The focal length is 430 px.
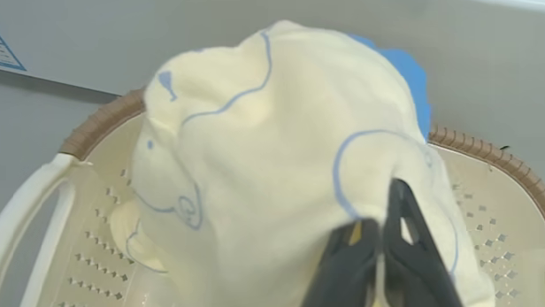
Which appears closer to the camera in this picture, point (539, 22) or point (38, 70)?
point (539, 22)

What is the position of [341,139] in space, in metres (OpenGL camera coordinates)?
(0.017, 0.004, -0.107)

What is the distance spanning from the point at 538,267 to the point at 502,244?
31 millimetres

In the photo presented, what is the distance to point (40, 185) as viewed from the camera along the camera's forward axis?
0.225 meters

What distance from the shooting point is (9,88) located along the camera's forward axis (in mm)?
411

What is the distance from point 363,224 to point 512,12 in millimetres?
177

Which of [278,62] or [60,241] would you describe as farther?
[60,241]

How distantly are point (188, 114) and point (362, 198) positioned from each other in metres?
0.062

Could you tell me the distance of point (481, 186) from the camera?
0.282 m

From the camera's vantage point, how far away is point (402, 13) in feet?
0.732

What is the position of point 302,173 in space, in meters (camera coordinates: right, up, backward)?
(0.007, -0.005, -0.107)

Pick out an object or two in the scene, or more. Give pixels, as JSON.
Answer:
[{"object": "clothes", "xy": [257, 173]}]

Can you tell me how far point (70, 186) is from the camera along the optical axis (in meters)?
0.251

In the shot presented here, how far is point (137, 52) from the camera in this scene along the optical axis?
0.313 m

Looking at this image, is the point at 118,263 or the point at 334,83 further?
the point at 118,263

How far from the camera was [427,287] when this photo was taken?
2.71 inches

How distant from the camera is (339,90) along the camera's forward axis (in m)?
0.117

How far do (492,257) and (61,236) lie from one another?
26.9 cm
